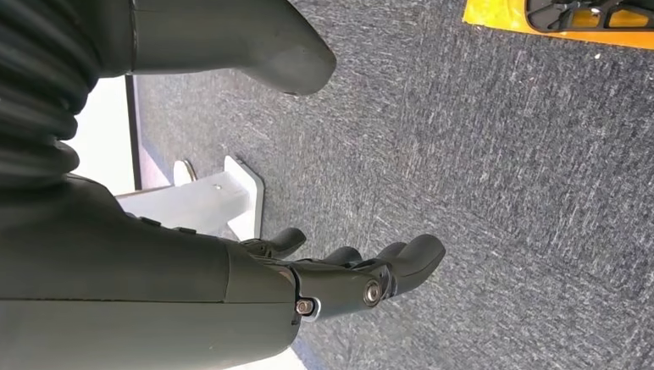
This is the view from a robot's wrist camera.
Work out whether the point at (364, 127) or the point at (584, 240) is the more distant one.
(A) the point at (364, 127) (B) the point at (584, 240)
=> A
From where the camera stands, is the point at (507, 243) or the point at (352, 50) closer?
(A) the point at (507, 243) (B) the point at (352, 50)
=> A
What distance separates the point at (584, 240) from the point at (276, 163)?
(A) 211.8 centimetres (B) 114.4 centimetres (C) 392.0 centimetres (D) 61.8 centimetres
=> D
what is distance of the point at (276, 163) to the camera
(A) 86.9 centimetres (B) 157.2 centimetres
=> A
